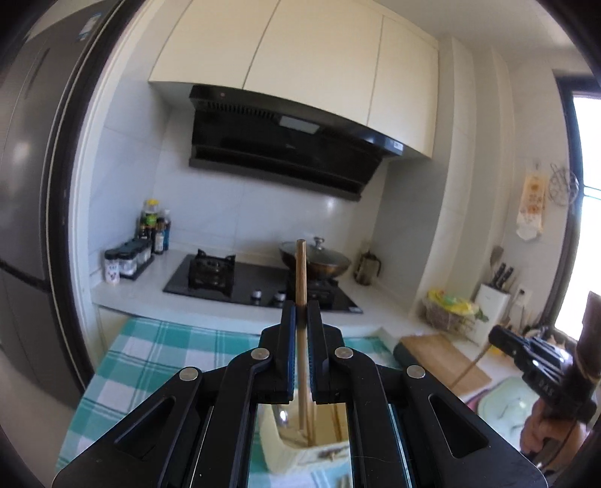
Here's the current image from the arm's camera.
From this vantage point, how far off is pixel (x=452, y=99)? About 740 millimetres.
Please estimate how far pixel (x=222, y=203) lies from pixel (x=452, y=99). About 1252 millimetres.
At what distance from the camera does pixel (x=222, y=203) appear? About 1098 millimetres.
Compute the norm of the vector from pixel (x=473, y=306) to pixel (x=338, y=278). About 730 millimetres.
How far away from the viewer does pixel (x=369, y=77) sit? About 737 millimetres.
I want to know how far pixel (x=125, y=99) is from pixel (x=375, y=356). About 1172 millimetres.
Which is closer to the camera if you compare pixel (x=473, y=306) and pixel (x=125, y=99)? Pixel (x=125, y=99).
